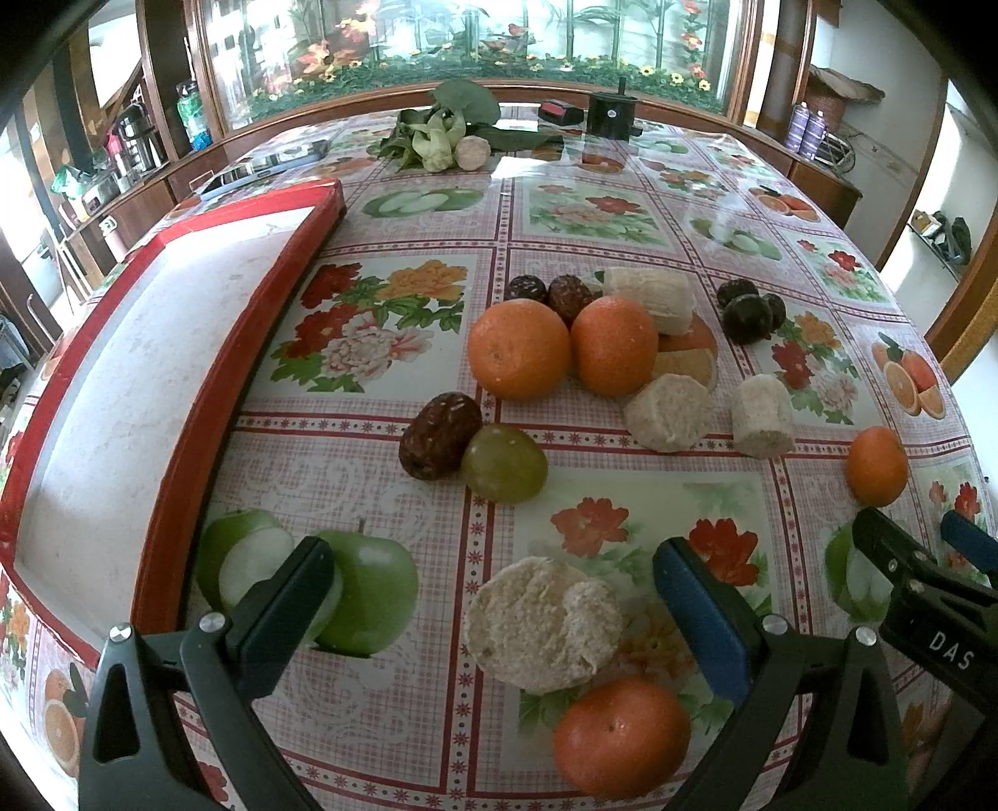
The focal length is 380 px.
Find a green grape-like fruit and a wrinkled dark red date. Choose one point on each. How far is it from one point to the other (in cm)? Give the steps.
Green grape-like fruit: pixel (504, 463), depth ≈ 10.9 cm
Wrinkled dark red date: pixel (438, 445), depth ≈ 11.3 cm
Gap across the image ≈ 2.0 cm
Depth gap = 11.3 - 10.9 = 0.4 cm
Straight-line distance = sqrt(gap across the image^2 + depth gap^2) = sqrt(2.0^2 + 0.4^2) = 2.0 cm
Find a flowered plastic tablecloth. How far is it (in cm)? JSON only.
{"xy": [400, 705], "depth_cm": 8.6}
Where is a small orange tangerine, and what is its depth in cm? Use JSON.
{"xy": [621, 737], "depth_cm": 6.2}
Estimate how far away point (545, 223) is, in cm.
21.2
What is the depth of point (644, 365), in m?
0.124
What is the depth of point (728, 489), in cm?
12.2
